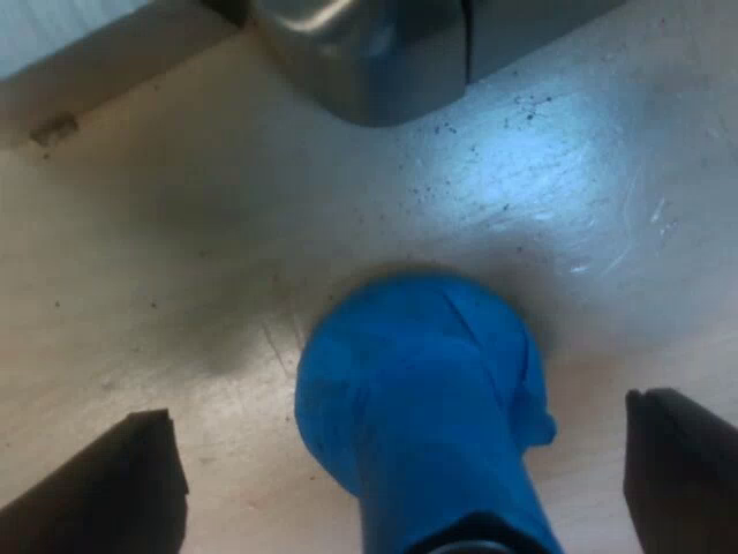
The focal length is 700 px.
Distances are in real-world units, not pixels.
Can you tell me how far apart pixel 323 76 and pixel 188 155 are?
51 mm

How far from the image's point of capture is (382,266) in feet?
0.46

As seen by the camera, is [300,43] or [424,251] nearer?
[300,43]

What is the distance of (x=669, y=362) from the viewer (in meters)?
0.15

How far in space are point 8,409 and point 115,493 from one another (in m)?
0.07

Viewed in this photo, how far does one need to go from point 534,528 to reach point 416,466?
0.057 ft

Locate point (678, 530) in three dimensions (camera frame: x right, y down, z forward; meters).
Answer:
(0.042, 0.033, 0.099)

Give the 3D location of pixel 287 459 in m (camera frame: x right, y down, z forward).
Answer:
(-0.020, 0.036, 0.152)

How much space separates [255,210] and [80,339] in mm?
45

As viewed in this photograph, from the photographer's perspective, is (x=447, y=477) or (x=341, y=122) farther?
(x=341, y=122)

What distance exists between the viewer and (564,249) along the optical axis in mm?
142

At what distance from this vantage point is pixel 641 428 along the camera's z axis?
109mm

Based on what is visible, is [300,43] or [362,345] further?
[362,345]

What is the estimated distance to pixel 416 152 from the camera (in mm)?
135

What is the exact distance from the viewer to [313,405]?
13.2 cm

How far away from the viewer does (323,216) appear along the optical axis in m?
0.14

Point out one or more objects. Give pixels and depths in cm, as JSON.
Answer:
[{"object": "espresso machine", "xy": [381, 58], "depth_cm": 8.3}, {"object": "blue tamper", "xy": [421, 392], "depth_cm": 11.1}]

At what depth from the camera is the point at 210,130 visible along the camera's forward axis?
5.21 inches
